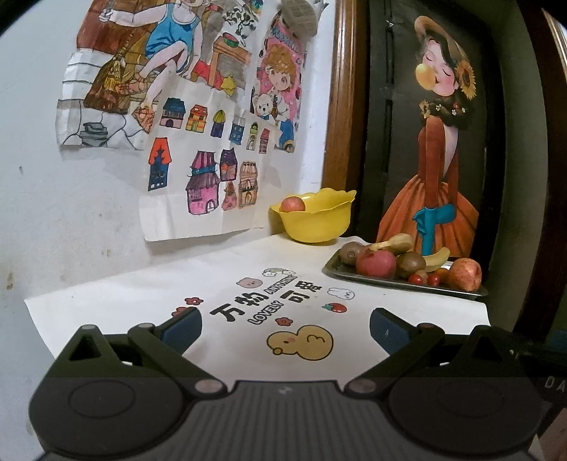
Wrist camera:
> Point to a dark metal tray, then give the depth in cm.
column 397, row 282, 39.4 centimetres
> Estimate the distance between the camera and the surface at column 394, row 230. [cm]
around 104.6 centimetres
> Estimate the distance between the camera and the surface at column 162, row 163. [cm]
around 35.2 centimetres
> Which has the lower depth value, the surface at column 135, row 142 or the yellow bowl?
the surface at column 135, row 142
